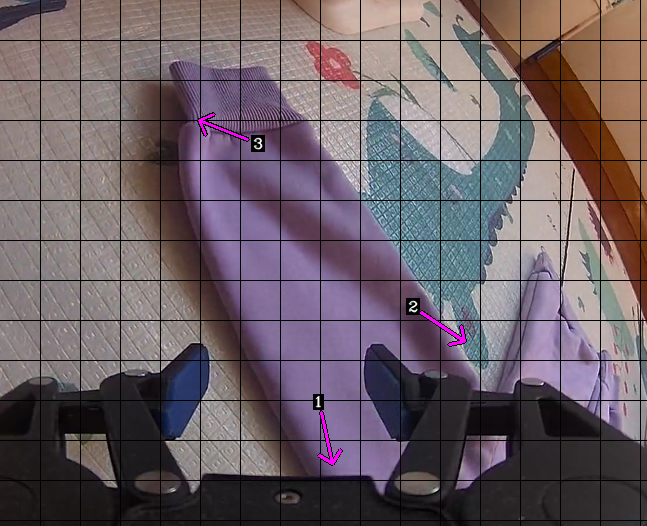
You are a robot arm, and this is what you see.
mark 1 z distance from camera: 20 cm.
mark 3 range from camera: 21 cm.
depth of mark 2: 32 cm.
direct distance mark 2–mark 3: 25 cm.
